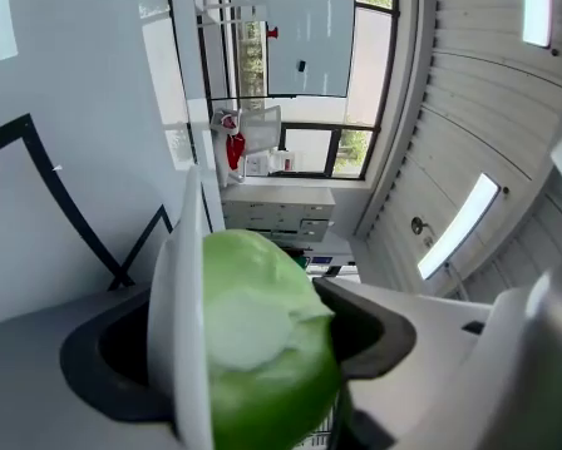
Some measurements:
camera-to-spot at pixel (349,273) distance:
523 cm
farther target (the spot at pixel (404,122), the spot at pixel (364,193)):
the spot at pixel (364,193)
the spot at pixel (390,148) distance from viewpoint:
260 cm
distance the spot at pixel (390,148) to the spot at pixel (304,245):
218 cm
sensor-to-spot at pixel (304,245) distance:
366 cm
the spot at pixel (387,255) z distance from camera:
316 cm
